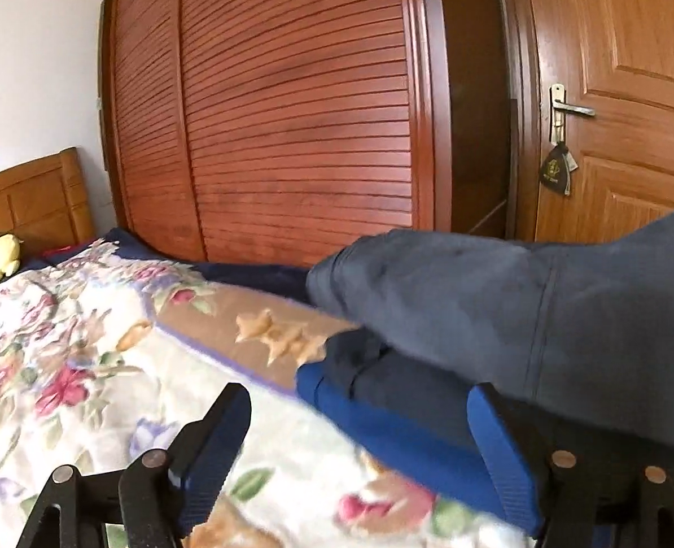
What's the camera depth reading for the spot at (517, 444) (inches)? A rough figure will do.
3
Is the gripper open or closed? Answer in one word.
Open
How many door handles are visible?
There is one door handle visible.
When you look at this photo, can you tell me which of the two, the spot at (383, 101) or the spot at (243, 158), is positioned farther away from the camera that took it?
spot at (243, 158)
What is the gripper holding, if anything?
The gripper isn't holding anything.
